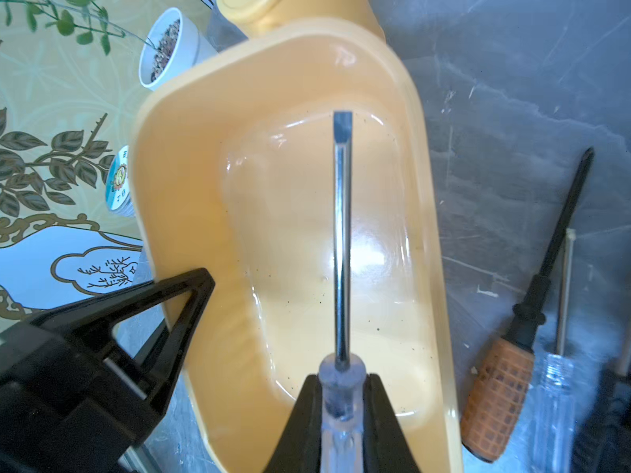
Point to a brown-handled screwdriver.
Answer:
(499, 388)

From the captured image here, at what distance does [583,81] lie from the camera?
0.512 ft

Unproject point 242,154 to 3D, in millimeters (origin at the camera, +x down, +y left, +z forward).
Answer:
(-55, 51, 195)

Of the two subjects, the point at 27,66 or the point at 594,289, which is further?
the point at 27,66

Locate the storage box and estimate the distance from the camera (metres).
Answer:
(155,172), 0.165 metres

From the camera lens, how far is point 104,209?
18.59 inches

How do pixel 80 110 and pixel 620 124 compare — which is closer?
pixel 620 124

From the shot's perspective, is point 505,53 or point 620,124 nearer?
point 620,124

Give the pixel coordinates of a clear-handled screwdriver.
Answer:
(555, 393)

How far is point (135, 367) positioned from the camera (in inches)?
5.76

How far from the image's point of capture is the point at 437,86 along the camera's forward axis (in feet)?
0.694

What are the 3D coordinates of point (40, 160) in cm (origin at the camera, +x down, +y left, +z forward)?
(-10.0, 39.0, 40.9)

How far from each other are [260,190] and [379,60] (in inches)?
4.66

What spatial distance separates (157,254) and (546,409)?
246 mm

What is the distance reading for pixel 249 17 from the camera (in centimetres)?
19.9

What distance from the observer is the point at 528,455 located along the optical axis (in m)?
0.147

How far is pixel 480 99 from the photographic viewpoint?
19.1cm

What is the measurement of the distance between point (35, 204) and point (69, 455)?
0.451 meters

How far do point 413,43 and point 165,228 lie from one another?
9.62 inches

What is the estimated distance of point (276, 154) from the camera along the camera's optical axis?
18.7cm
